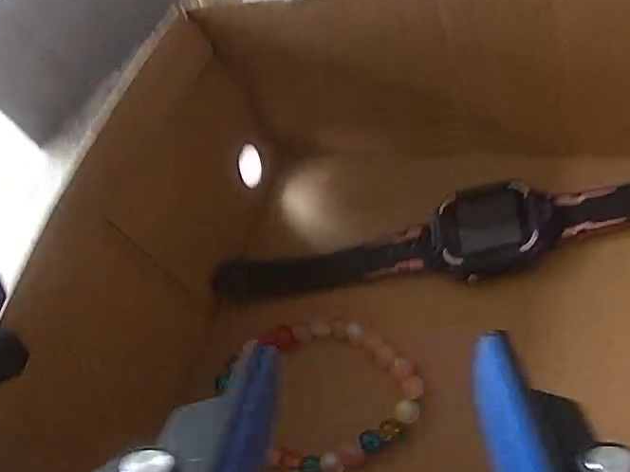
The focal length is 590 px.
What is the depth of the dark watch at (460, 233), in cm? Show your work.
True size ≈ 4.1 cm
Edge pixels: (452, 196), (471, 282)
Size in pixels = √((471 − 452)² + (282 − 196)²) = 88 px
Depth = focal length × true size / size in pixels = 590 × 4.1 / 88 = 27.5 cm
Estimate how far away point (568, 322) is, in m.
0.232
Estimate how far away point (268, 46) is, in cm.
27.7
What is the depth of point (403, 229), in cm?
28.3
